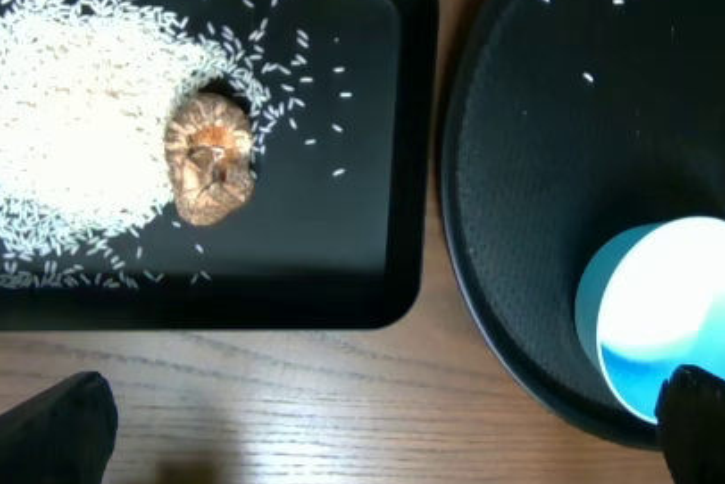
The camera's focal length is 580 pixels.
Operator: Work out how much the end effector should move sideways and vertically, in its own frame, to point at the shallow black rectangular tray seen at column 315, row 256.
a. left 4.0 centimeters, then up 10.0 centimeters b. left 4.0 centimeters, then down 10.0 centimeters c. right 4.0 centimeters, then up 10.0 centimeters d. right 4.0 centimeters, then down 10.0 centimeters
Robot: b.
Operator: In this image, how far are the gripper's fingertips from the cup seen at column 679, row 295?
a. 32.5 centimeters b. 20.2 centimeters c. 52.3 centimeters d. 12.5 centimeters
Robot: a.
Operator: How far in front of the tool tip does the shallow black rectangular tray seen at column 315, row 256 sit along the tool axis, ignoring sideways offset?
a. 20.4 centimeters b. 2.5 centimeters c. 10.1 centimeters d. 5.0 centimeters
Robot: a.
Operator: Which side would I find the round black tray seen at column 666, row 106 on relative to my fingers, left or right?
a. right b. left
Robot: a.
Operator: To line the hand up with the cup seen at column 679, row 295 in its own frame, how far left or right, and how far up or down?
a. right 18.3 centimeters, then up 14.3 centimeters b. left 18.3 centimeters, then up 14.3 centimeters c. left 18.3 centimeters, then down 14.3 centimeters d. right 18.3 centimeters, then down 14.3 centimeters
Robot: d.
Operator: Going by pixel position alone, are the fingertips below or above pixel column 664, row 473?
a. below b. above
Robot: b.
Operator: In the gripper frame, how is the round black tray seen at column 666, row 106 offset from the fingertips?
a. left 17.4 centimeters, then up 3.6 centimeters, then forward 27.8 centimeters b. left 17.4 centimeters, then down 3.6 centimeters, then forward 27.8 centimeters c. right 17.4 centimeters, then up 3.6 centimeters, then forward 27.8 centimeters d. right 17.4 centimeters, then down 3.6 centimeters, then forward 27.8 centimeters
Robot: d.
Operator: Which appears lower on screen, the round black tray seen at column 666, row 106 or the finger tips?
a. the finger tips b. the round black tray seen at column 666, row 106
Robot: a.
